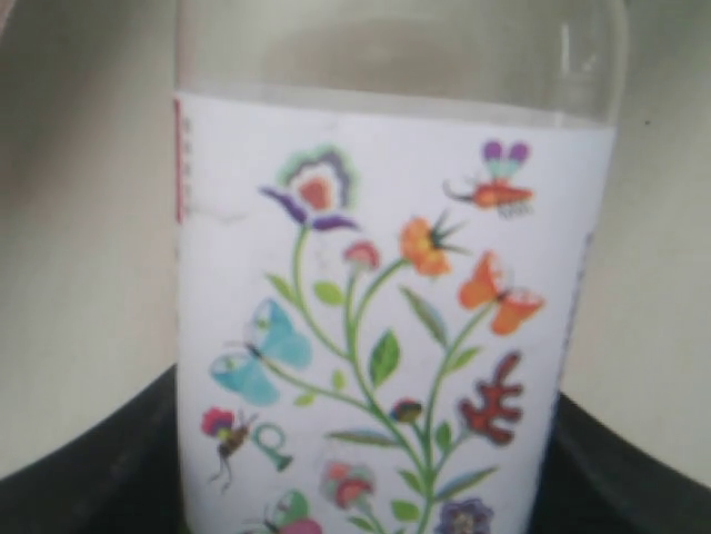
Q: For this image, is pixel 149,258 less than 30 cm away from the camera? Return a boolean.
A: True
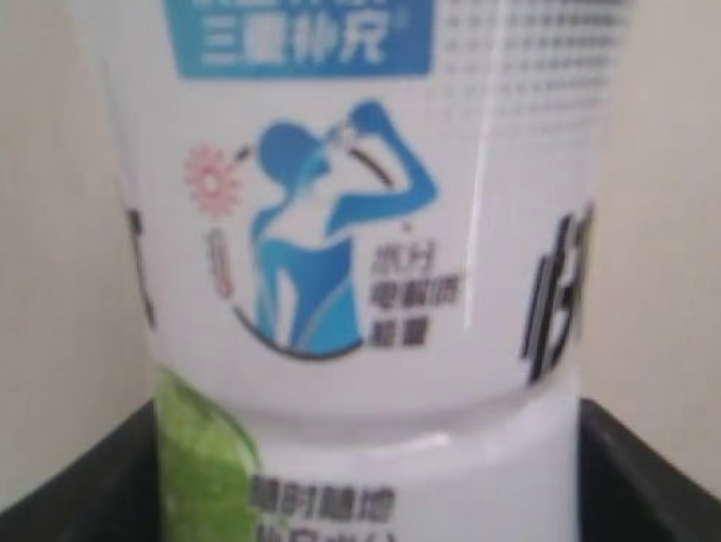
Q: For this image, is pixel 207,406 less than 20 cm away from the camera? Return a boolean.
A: True
